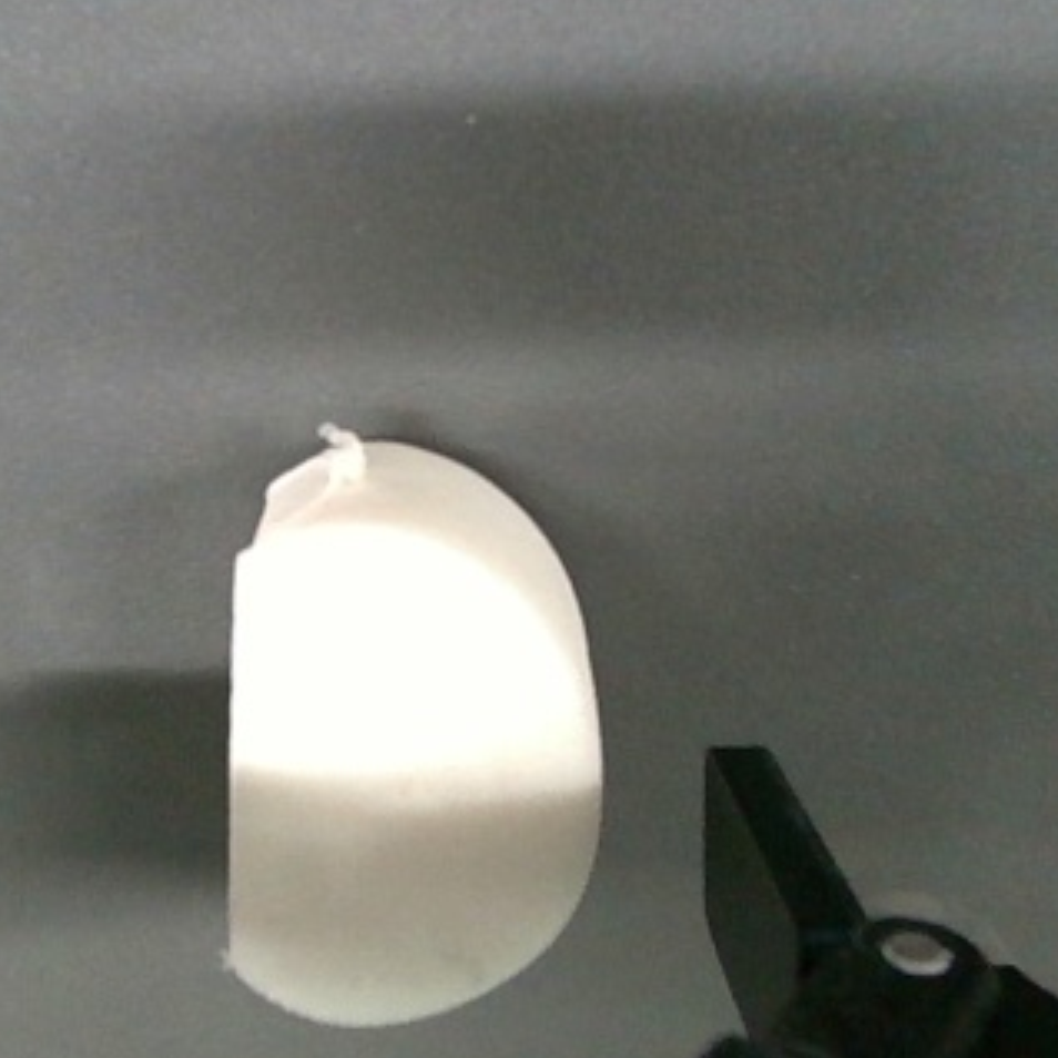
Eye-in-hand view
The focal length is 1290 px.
The estimated width of the bun is 0.04 metres.
